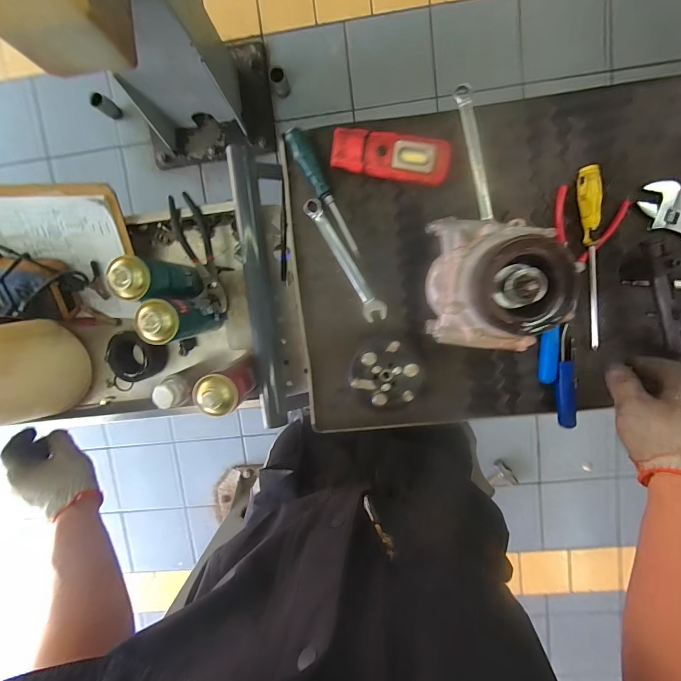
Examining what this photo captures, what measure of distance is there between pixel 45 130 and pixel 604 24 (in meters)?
2.092

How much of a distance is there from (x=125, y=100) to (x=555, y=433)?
2114 mm

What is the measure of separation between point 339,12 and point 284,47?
0.223 meters

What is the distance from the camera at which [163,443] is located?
1.416 meters

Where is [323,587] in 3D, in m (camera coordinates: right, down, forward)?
(-0.011, 0.166, 0.229)

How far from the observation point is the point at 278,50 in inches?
48.00

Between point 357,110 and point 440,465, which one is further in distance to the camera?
point 357,110

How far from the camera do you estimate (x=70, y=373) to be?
0.608m

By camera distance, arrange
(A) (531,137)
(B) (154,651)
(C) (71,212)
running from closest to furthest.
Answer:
(B) (154,651) < (A) (531,137) < (C) (71,212)

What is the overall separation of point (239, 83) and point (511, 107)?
1121 mm

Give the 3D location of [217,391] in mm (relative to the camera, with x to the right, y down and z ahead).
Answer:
(-170, 70, 473)

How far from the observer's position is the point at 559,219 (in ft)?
1.582

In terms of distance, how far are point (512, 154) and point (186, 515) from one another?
1.683 meters

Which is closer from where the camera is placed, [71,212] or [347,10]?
[71,212]

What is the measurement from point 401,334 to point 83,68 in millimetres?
821

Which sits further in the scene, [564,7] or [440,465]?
[564,7]

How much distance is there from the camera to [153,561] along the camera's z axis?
154.8cm

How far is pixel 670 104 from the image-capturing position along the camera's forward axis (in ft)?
1.490

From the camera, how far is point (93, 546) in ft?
1.419

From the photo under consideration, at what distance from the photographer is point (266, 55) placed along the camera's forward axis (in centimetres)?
123.4

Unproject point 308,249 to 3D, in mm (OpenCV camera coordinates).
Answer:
(-47, -134, 504)

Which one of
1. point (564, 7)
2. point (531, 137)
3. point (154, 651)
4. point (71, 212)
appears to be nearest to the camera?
point (154, 651)

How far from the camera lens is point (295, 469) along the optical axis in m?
0.465
